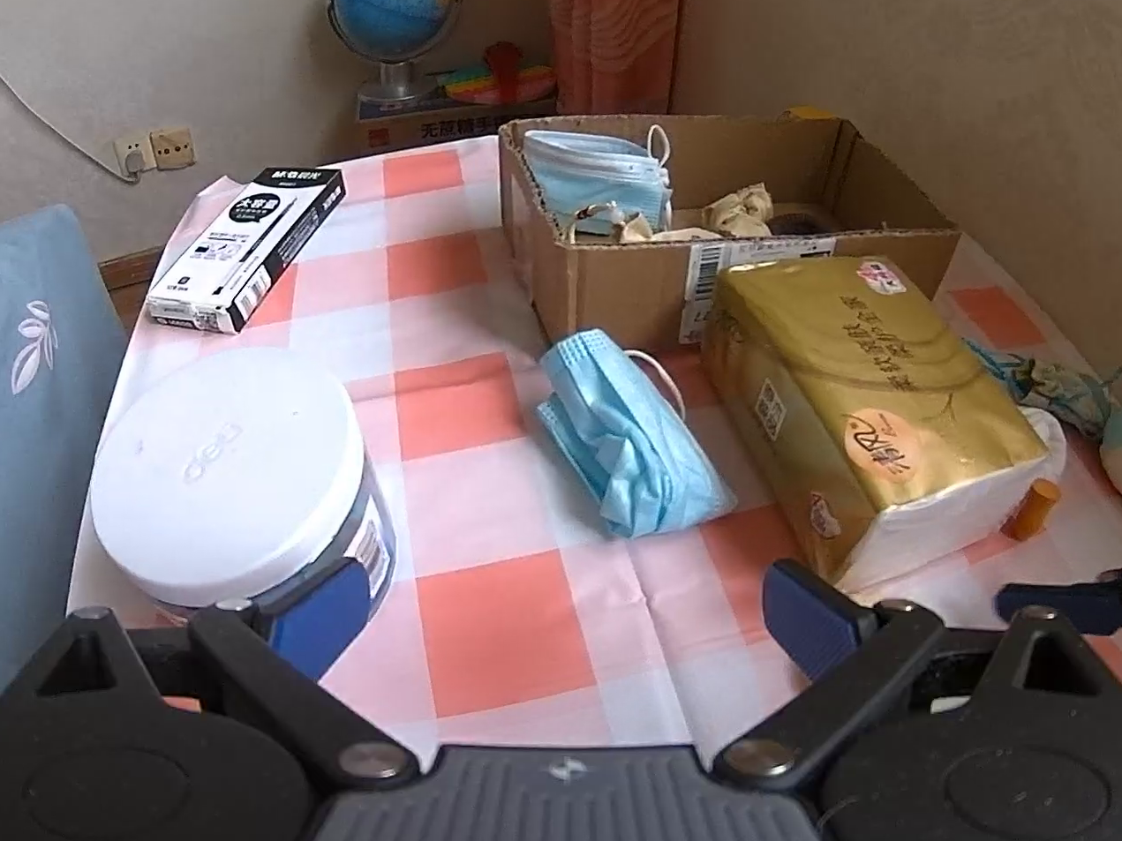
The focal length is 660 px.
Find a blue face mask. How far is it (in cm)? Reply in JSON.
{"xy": [629, 448], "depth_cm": 23.6}
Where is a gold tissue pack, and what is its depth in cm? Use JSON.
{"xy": [880, 432], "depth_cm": 20.7}
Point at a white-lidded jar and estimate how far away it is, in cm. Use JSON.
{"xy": [232, 484], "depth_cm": 18.0}
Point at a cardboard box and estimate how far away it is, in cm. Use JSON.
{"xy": [650, 293], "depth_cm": 28.3}
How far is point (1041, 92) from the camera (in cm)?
31.6
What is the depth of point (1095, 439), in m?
0.279
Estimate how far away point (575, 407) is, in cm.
25.8
